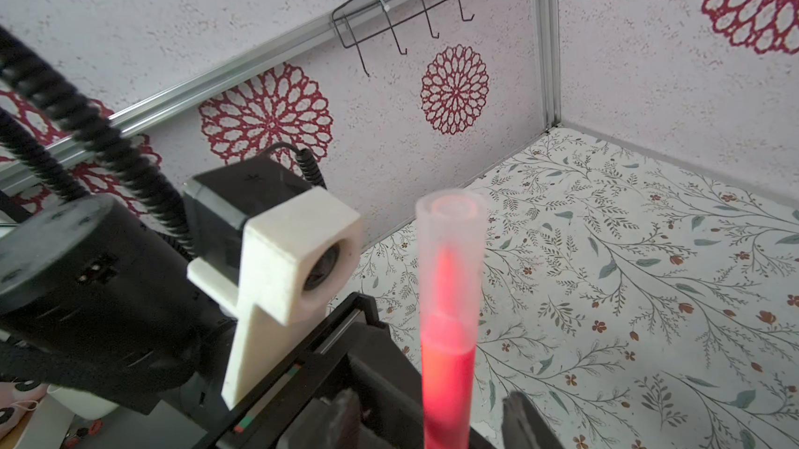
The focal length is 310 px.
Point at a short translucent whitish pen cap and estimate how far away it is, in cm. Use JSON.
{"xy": [448, 289], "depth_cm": 7.3}
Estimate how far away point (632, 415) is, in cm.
34.0
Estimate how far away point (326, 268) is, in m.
0.104
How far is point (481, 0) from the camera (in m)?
0.617
